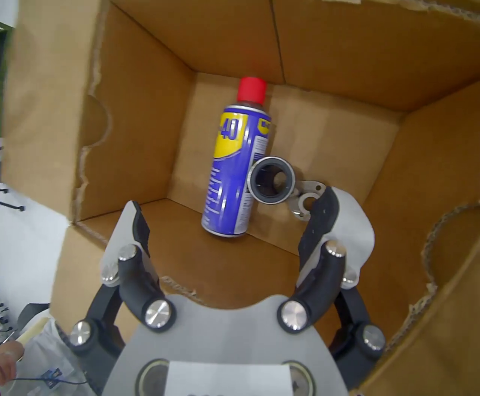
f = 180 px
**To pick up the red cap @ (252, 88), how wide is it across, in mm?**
33 mm

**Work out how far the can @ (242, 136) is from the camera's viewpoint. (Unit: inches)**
7.9 in

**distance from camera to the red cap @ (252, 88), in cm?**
20.7 cm

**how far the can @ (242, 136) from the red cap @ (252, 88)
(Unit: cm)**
6.1 cm

